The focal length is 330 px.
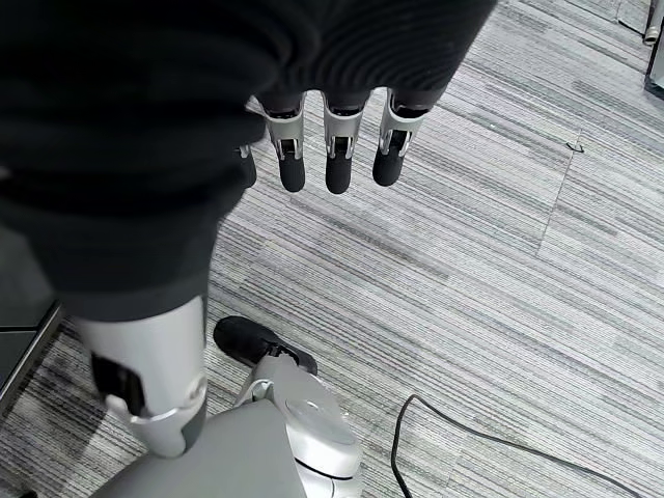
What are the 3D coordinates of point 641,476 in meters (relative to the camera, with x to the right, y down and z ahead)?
(0.544, 0.355, 0.533)

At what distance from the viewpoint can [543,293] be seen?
1.933ft

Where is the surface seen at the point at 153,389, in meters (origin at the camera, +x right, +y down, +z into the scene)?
(-0.040, 0.030, 0.079)

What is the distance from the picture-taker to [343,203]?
0.601 meters

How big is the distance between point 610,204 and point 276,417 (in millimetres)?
753

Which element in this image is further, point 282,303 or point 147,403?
point 282,303

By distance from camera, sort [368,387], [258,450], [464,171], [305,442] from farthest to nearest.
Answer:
1. [464,171]
2. [368,387]
3. [305,442]
4. [258,450]

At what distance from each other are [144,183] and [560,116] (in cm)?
84.8

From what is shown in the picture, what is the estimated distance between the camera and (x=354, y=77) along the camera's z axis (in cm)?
8.0

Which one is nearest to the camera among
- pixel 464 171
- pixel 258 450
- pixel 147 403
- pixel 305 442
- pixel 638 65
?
pixel 147 403

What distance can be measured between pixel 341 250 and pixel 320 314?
121 mm

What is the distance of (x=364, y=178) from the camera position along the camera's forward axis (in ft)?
2.013

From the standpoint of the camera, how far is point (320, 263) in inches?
22.69

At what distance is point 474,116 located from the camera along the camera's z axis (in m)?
0.649

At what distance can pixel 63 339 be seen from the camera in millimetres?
526

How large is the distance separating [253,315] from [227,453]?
1.304ft

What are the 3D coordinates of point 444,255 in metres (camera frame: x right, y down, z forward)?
(0.231, -0.016, 0.593)

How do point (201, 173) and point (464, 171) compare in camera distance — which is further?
point (464, 171)

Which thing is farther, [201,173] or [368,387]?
[368,387]

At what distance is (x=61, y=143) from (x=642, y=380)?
827mm

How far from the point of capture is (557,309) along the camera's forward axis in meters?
0.584

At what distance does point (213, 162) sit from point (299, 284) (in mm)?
508

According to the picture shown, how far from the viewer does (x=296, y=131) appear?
15.8cm
